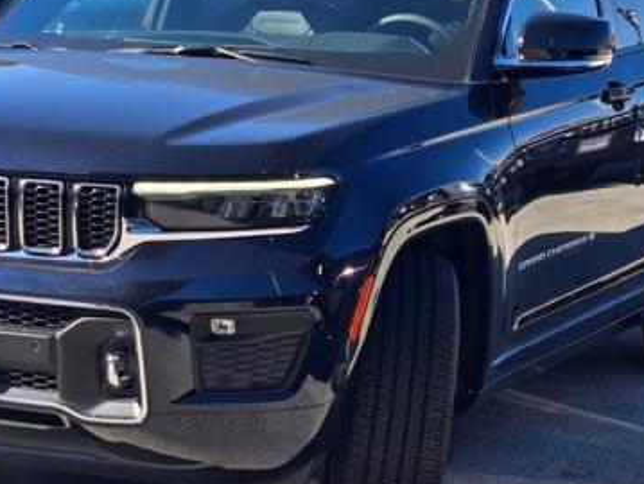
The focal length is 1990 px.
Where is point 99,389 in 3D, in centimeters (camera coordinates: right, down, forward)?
(-52, 35, 467)

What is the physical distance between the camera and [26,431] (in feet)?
15.6

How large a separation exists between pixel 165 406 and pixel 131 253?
1.20 ft

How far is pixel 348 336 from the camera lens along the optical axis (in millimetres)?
4749

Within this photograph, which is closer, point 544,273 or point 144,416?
point 144,416

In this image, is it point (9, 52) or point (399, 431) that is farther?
point (9, 52)

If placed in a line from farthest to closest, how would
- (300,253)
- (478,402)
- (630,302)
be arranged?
(630,302) → (478,402) → (300,253)

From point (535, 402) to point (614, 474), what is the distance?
932 mm

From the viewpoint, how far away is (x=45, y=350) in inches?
184

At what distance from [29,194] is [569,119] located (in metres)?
2.04

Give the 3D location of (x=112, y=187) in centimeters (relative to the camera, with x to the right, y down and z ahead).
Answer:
(-49, -13, 467)

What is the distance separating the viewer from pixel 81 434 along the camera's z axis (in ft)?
15.5

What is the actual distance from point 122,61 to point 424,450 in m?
1.53

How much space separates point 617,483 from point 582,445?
0.43 metres

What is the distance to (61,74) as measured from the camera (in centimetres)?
554

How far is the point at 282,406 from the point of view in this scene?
4.67 metres

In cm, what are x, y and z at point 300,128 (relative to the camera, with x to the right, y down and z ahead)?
(-5, -28, 492)

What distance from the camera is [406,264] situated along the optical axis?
200 inches

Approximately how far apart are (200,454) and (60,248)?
59 cm

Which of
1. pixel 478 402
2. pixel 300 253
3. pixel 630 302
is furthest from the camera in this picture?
pixel 630 302

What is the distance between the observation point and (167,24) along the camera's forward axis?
6.16 m

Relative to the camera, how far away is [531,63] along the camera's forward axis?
5.84m

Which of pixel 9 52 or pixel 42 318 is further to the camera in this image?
pixel 9 52
